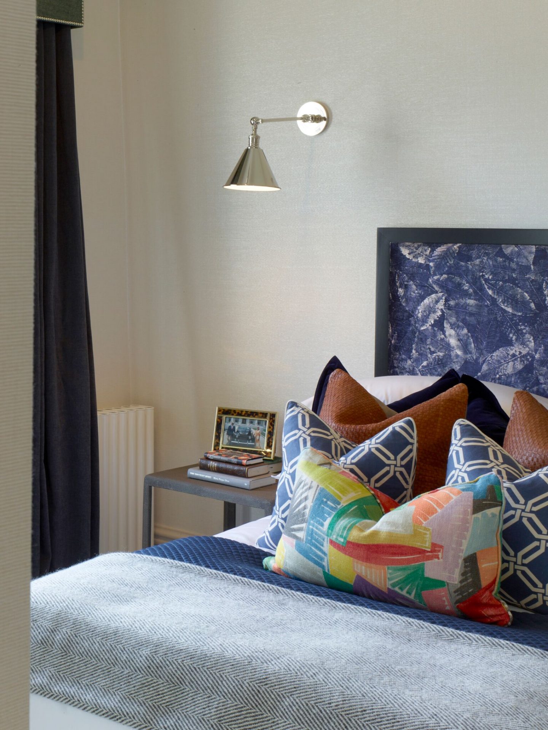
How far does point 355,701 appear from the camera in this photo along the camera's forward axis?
1.05 metres

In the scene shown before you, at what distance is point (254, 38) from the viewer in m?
2.85

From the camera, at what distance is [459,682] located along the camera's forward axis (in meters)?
1.09

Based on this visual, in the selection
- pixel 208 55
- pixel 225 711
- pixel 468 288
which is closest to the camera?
pixel 225 711

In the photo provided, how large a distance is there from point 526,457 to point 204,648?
88 centimetres

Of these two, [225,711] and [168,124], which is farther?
[168,124]

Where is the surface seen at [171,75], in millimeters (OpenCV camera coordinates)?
(-418, -1184, 3092)

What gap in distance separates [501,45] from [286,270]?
3.45 ft

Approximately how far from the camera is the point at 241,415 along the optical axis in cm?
284

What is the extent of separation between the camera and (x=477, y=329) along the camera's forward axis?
241 cm

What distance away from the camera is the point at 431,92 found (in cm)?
247

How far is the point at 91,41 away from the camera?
10.1ft

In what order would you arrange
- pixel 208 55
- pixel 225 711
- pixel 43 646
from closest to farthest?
pixel 225 711 < pixel 43 646 < pixel 208 55

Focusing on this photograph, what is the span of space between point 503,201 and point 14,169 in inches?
85.3

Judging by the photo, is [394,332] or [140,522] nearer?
[394,332]

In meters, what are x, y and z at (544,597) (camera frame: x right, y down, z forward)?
(0.51, 0.44, 1.43)

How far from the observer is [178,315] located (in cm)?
317

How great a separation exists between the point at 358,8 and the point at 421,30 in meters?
0.26

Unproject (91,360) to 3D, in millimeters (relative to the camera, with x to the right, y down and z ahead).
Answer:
(-709, -16, 2943)

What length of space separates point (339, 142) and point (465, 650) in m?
1.93

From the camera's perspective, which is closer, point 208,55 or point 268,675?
point 268,675

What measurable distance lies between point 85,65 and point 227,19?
617 mm

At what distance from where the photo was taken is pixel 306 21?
8.91 ft
